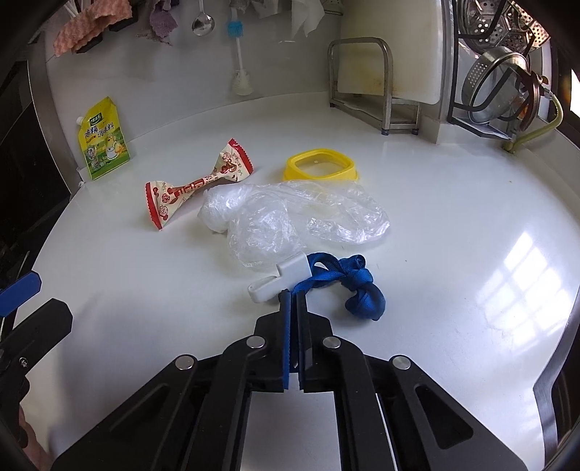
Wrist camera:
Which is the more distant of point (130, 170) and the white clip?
Point (130, 170).
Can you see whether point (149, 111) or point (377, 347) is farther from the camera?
Point (149, 111).
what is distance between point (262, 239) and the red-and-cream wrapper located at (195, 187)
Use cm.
Around 10.9 centimeters.
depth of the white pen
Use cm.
I can't spot any white pen.
